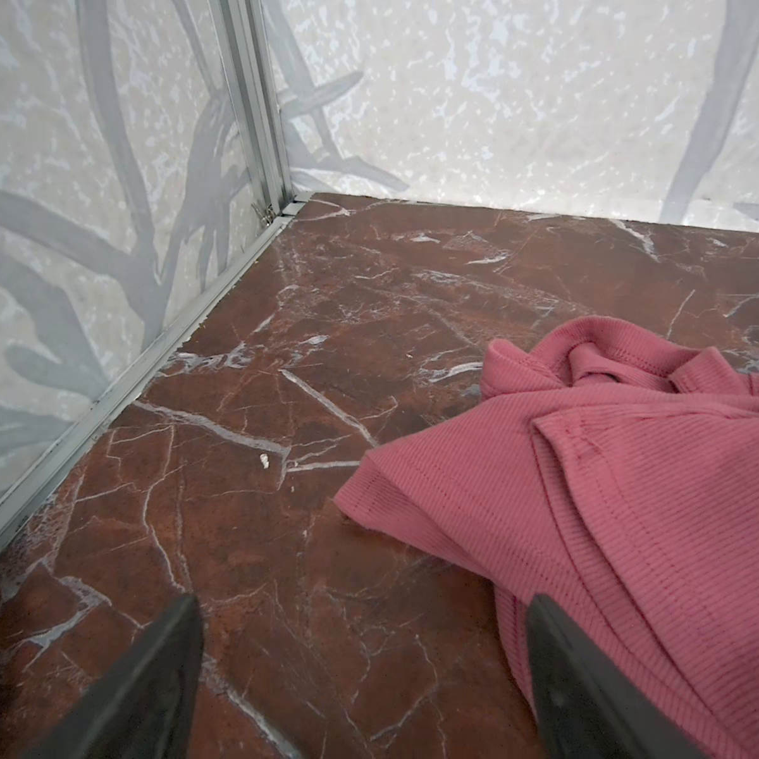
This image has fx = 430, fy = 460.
Relative to the jaws, the side-to-side position of the red cloth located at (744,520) is 4.3 inches to the right.
The red cloth lies ahead of the gripper tips, along the gripper axis, by 1.2 inches.
